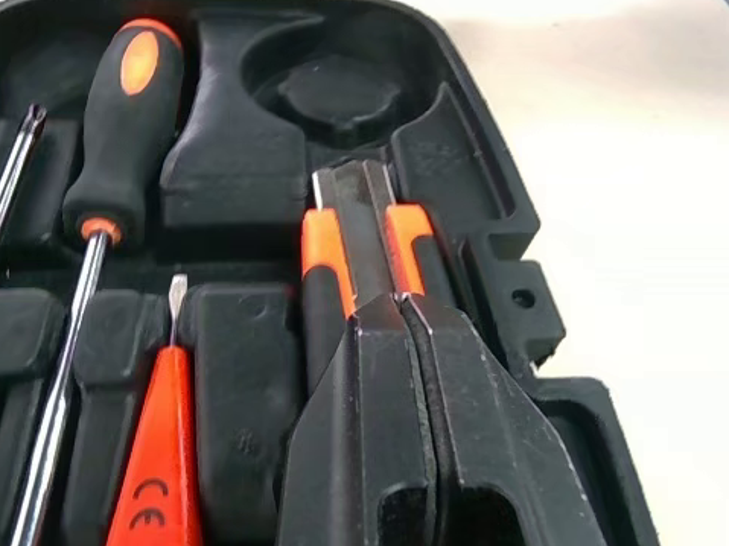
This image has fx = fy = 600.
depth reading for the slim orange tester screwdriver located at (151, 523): 9 cm
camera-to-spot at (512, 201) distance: 14 cm
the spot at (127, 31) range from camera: 18 cm
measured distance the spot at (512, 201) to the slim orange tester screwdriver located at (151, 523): 10 cm
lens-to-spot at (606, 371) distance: 14 cm
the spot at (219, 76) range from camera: 16 cm
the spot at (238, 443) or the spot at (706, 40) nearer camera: the spot at (238, 443)
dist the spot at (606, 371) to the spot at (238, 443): 9 cm
